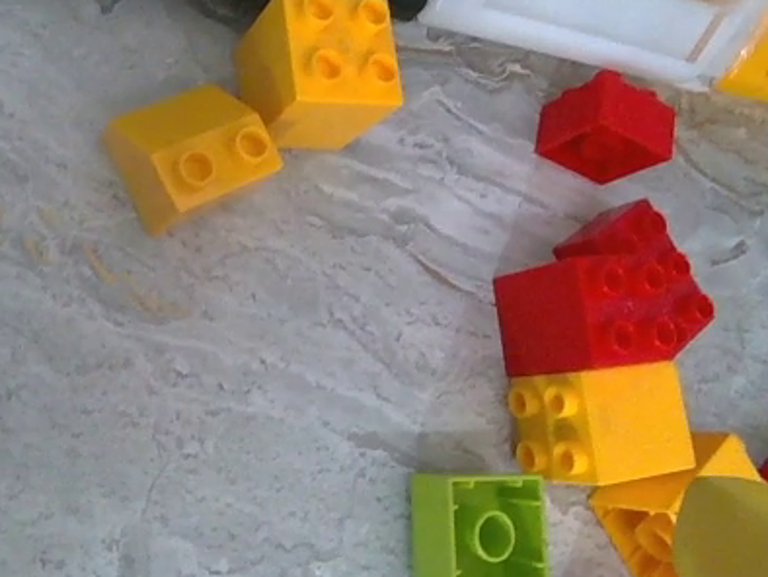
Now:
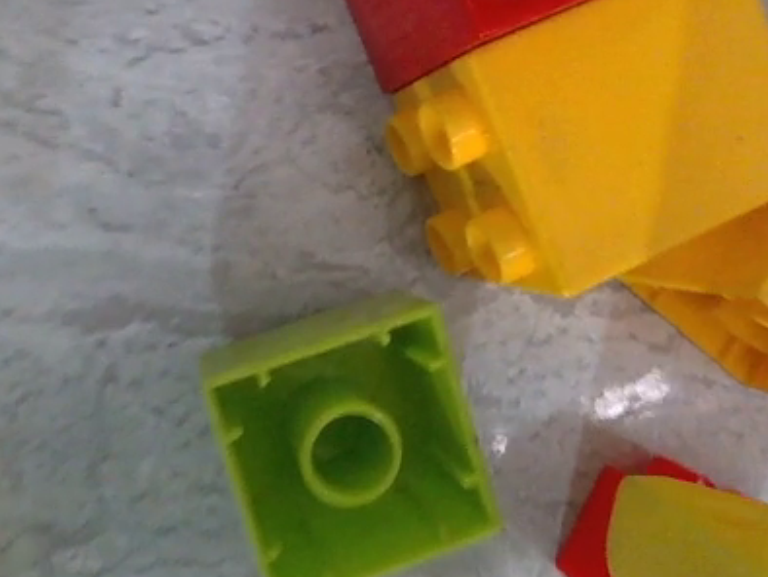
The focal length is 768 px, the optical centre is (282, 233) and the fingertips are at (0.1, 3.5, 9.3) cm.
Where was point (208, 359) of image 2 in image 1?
[409, 478]
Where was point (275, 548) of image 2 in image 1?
[460, 570]
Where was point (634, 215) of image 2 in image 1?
[629, 458]
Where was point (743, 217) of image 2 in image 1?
[659, 479]
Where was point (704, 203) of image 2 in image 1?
[653, 462]
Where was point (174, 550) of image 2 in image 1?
out of view
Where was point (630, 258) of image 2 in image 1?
[625, 476]
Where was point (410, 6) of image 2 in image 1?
[555, 344]
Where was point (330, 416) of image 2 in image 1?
[491, 513]
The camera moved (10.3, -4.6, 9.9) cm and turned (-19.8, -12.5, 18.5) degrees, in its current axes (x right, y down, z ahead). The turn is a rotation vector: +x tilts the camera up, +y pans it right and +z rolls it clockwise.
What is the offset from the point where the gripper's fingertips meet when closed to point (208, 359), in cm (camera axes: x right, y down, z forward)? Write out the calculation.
Same point in image 1: (409, 478)
Lens distortion: small
Corrected for the turn = (409, 478) rotated by (19.8, 12.5, -18.5) degrees = (613, 134)
Parallax in x = 613 - 208 = 405 px
Pixels from centre = 613 - 282 = 331 px
Depth = (focal length × move right - pixels from centre × move ahead) / parallax = (768 × 10.3 - 331 × 9.9) / 405 = (7910.4 - 3276.9) / 405 = 4633.5 / 405 = 11.4 cm
Right of the camera = (x - centre x) × depth / focal length = (208 - 282) × 11.4 / 768 = -1.1 cm
Down from the camera = (y - centre y) × depth / focal length = (359 - 233) × 11.4 / 768 = 1.9 cm
From the fingertips = (right, down, depth) - fingertips = (-1.1, 1.9, 11.4) - (0.1, 3.5, 9.3) = (-1.2, -1.6, 2.1) cm
Between the fingers? no
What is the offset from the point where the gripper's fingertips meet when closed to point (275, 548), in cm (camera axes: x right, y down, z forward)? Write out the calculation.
Same point in image 1: (460, 570)
Lens distortion: small
Corrected for the turn = (460, 570) rotated by (19.8, 12.5, -18.5) degrees = (687, 204)
Parallax in x = 687 - 275 = 412 px
Pixels from centre = 687 - 282 = 405 px
Depth = (focal length × move right - pixels from centre × move ahead) / parallax = (768 × 10.3 - 405 × 9.9) / 412 = (7910.4 - 4009.5) / 412 = 3900.9 / 412 = 9.5 cm
Right of the camera = (x - centre x) × depth / focal length = (275 - 282) × 9.5 / 768 = -0.1 cm
Down from the camera = (y - centre y) × depth / focal length = (548 - 233) × 9.5 / 768 = 3.9 cm
From the fingertips = (right, down, depth) - fingertips = (-0.1, 3.9, 9.5) - (0.1, 3.5, 9.3) = (-0.2, 0.4, 0.2) cm
Between the fingers? yes
